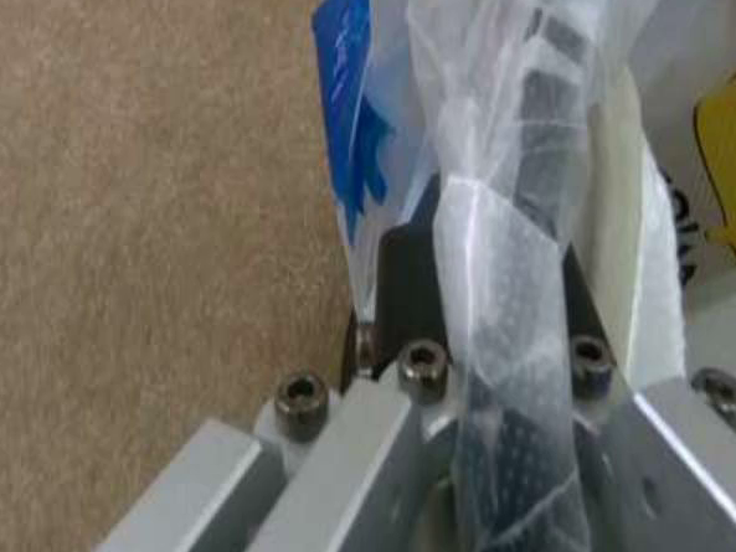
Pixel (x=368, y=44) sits 6.0 inches from the camera.
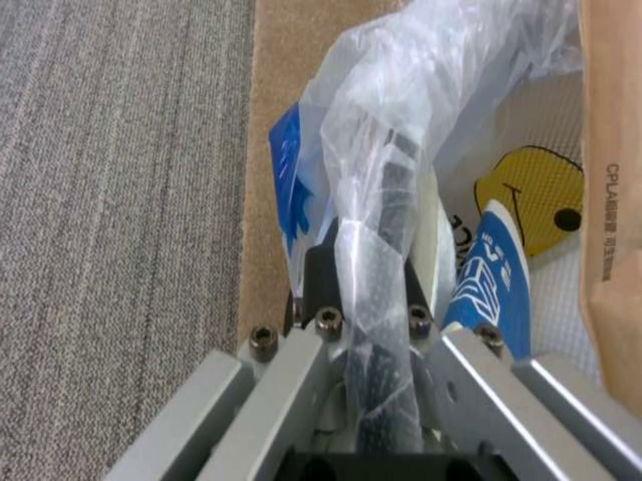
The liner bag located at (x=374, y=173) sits 4.4 inches from the camera.
